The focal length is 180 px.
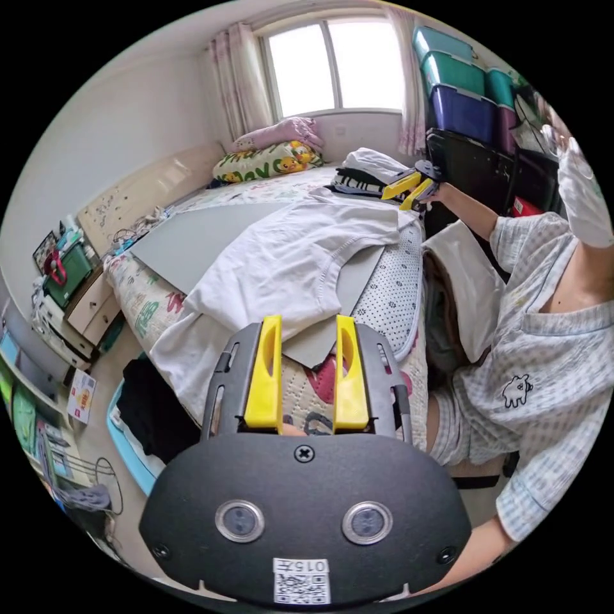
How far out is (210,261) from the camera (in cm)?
43.3

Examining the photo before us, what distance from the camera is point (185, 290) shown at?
374mm

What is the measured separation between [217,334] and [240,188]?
147.0 centimetres

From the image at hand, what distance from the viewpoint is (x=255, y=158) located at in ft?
4.51

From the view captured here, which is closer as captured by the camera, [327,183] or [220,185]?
[327,183]

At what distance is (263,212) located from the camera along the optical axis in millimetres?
603

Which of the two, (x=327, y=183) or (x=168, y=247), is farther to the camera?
(x=327, y=183)

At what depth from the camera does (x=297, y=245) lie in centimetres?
38.1

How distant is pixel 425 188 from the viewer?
0.27 meters

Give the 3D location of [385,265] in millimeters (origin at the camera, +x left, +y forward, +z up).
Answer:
(-151, 329, 95)

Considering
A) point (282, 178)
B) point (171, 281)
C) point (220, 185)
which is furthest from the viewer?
point (220, 185)

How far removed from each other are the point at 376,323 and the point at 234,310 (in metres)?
0.22

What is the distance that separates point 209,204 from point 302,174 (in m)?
0.80

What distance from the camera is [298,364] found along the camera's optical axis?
0.753 ft

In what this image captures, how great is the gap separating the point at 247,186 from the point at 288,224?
119.6 cm

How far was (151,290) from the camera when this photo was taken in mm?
449

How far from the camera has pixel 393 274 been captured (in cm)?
31.2

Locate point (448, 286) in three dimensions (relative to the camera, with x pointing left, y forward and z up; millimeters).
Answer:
(-360, 377, 69)

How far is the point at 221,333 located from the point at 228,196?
1.29 meters

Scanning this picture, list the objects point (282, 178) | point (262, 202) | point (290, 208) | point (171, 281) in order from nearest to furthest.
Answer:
point (171, 281) < point (290, 208) < point (262, 202) < point (282, 178)

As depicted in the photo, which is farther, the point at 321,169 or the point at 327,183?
the point at 321,169

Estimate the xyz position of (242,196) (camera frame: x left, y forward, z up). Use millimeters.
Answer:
(425, 955, 740)

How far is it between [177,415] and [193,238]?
662mm
